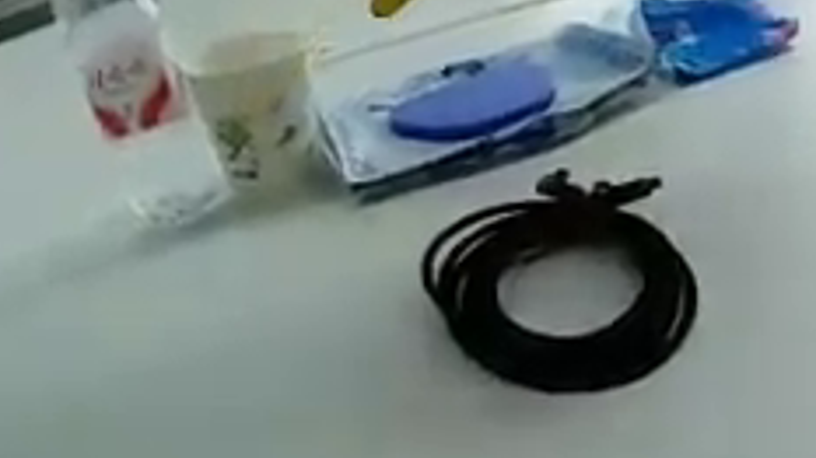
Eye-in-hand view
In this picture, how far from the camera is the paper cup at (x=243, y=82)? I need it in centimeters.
Roughly 37.4 centimeters from the viewpoint.
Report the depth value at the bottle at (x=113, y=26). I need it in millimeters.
Roughly 351 millimeters.
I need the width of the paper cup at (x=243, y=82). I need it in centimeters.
Around 6.2 centimeters across.
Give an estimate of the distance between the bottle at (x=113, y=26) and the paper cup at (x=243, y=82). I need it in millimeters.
My estimate is 76 millimeters.
